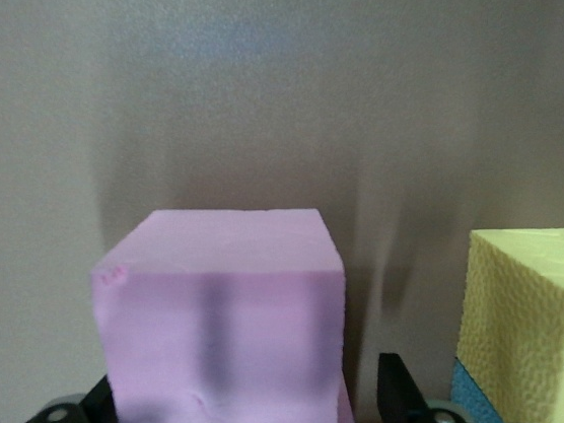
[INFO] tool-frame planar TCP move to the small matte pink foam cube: left: 0.5 cm, then up: 4.1 cm
